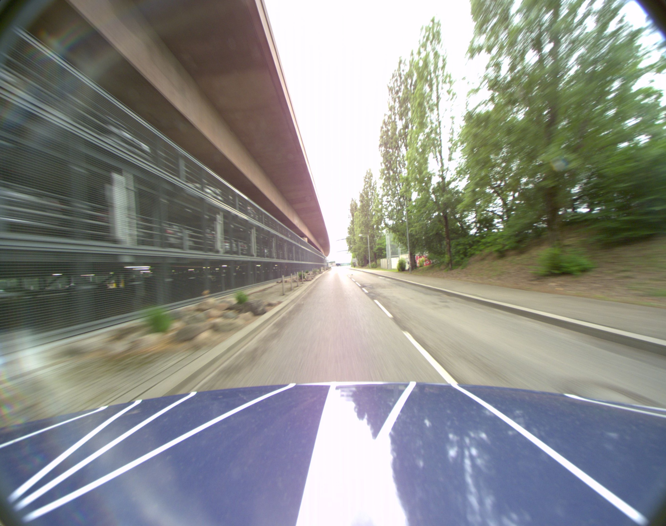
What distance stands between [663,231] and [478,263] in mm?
9757

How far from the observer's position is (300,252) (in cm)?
3552

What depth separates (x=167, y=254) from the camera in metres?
7.74

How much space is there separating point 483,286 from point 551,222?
4074 millimetres

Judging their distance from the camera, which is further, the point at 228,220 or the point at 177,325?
the point at 228,220

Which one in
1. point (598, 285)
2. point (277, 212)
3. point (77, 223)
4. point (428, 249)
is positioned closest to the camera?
point (77, 223)

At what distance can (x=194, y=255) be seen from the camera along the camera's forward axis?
942cm

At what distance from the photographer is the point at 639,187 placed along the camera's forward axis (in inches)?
381

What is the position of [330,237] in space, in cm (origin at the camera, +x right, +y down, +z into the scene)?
(-135, -924, 7668)

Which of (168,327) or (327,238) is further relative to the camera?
(327,238)

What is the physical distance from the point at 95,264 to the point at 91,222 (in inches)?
69.6

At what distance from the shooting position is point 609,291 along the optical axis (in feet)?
26.7

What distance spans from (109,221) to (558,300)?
45.3ft

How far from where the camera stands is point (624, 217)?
34.9ft

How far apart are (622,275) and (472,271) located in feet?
31.3

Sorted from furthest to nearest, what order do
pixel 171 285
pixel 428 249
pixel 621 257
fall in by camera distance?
pixel 428 249 → pixel 621 257 → pixel 171 285

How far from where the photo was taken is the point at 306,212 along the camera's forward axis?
129 ft

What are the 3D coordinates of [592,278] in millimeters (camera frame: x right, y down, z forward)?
(10302, 521, 9340)

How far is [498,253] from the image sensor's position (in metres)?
16.5

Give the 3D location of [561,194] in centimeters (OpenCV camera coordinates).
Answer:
(990, -311, 1019)

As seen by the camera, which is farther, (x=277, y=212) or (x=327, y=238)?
(x=327, y=238)

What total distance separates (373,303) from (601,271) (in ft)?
30.6

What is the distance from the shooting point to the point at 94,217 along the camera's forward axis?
545cm
